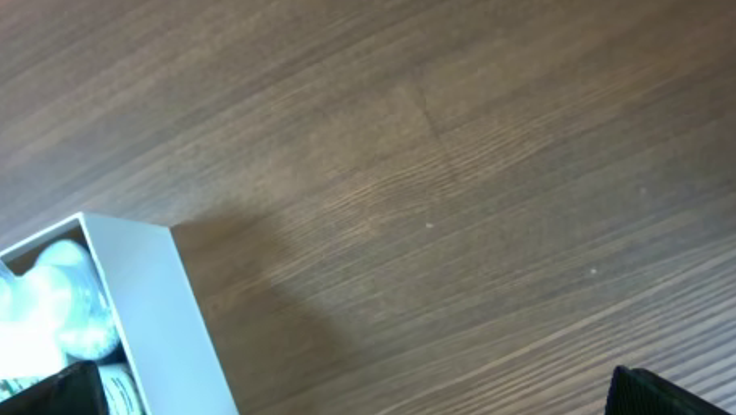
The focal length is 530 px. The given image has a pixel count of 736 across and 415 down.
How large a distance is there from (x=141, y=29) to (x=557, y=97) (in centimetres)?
36.3

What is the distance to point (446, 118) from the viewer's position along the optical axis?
0.40 metres

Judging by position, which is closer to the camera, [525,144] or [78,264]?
[78,264]

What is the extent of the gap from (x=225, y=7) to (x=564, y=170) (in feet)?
1.03

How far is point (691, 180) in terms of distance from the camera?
0.37 meters

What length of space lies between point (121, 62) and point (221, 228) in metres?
0.18

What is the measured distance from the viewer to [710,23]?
37.8cm

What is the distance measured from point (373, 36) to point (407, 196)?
0.444ft

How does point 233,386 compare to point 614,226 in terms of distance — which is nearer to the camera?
point 614,226

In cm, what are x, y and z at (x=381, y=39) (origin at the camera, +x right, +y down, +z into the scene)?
(1.1, -13.6, 42.3)

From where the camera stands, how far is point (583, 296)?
0.37 metres

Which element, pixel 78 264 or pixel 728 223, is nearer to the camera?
pixel 78 264

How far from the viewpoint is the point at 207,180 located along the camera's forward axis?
0.43 meters

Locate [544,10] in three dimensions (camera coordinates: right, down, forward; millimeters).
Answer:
(137, -153, 401)

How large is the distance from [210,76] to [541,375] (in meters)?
0.35

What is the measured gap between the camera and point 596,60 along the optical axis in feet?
1.28

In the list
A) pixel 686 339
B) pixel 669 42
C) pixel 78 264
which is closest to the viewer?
pixel 78 264

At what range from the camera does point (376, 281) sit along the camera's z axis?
0.40m

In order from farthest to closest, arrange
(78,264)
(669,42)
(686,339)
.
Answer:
(669,42)
(686,339)
(78,264)

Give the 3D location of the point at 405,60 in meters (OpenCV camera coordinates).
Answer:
(0.030, -0.117, 0.416)

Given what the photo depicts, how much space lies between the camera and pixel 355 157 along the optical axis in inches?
16.27

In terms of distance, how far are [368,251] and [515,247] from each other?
0.357 feet

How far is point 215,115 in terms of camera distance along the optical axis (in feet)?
1.45
